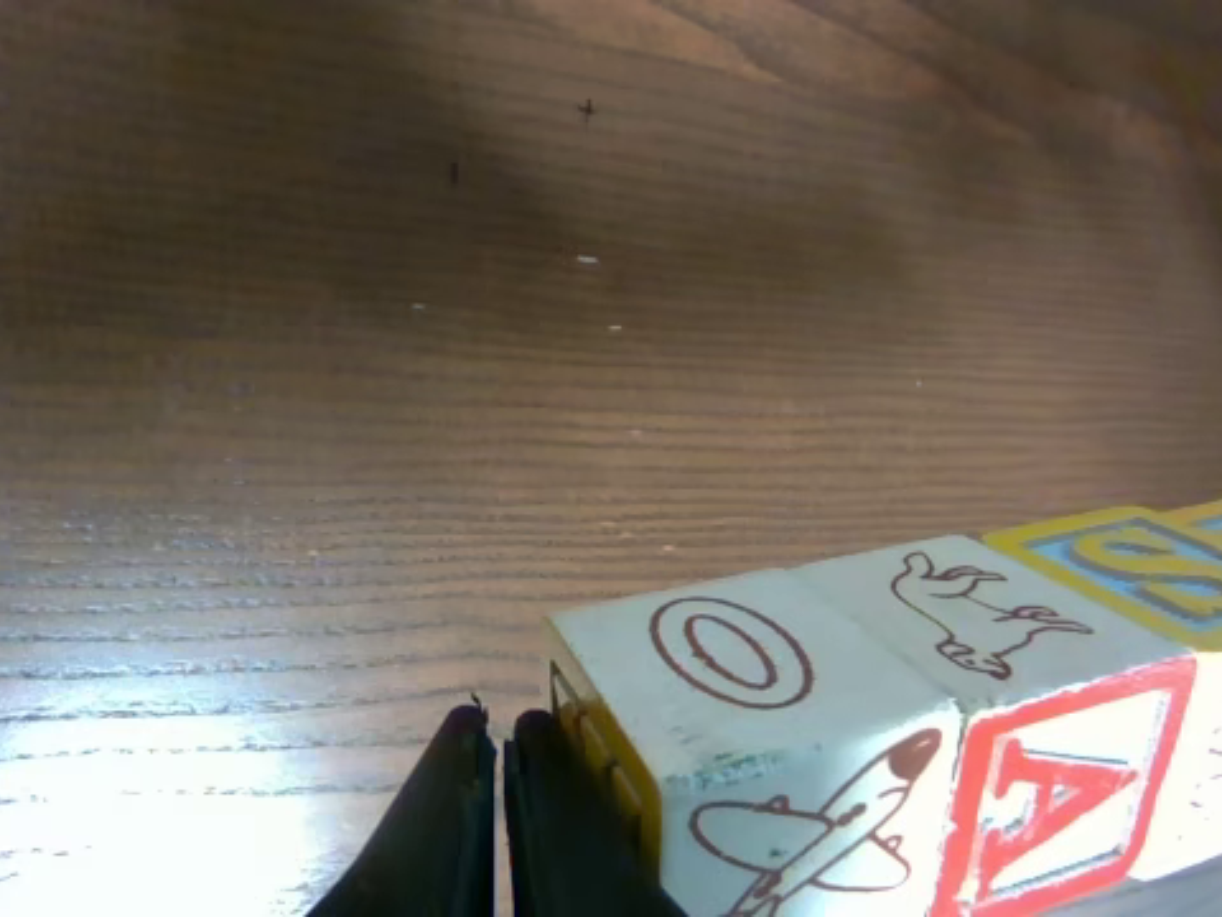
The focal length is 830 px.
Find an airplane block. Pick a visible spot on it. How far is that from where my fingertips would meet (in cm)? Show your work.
Where the fingertips would meet: at (496, 751), depth ≈ 9.5 cm
Airplane block: at (762, 734), depth ≈ 7.7 cm
Ahead = object depth - fingertip depth = 7.7 - 9.5 = -1.8 cm
Right of the fingertips ≈ 2.5 cm
Down from the fingertips ≈ -0.8 cm
Distance = sqrt(ahead^2 + right^2 + down^2) = sqrt((-1.8)^2 + 2.5^2 + (-0.8)^2) = 3.2 cm
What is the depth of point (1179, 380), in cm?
30.6
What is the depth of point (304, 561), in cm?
17.8
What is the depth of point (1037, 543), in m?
0.109
